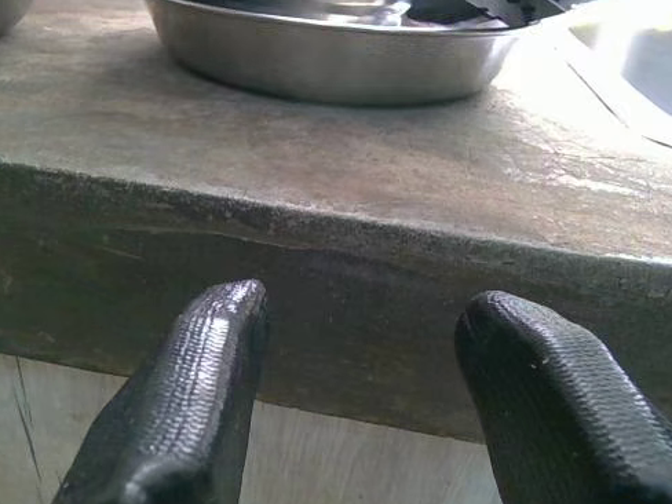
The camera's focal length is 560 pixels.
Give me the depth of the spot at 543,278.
0.14 m
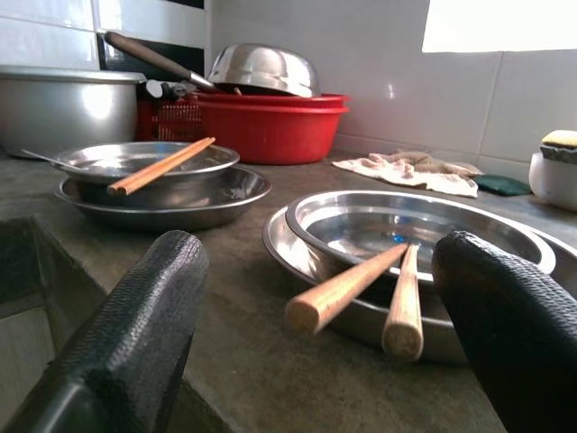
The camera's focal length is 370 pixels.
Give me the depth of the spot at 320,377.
0.16 m
